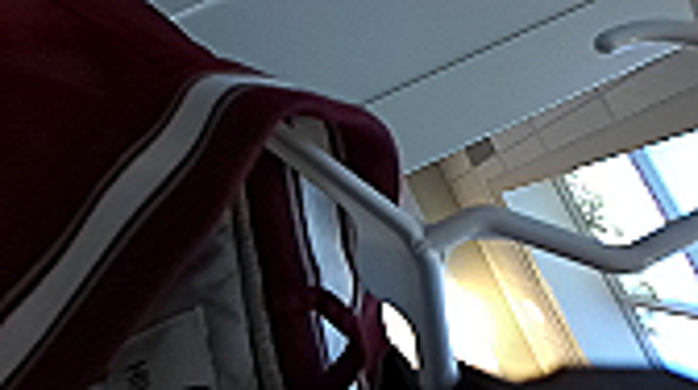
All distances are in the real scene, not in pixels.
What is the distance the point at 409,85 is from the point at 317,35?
0.113m

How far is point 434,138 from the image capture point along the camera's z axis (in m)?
0.420

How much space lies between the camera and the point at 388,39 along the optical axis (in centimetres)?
40.7

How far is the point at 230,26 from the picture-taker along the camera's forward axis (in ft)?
1.255

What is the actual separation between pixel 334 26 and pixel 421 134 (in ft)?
0.492

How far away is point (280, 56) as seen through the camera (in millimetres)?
398

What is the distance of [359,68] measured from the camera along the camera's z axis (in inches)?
16.18

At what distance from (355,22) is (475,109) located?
0.536 ft

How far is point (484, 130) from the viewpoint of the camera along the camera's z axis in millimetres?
419

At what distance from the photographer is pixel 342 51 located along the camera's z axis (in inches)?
15.95

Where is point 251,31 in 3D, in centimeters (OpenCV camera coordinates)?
(-9.6, -18.1, 38.6)

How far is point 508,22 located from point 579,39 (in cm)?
8.2

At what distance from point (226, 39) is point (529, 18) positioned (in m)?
0.330

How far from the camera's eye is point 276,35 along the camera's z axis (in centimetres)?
39.2

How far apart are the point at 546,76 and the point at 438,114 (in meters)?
0.127

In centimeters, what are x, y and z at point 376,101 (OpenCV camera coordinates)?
(3.6, -11.5, 41.4)

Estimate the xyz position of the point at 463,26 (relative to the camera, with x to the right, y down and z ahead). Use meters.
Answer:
(0.131, -0.197, 0.408)

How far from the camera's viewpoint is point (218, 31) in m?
0.381
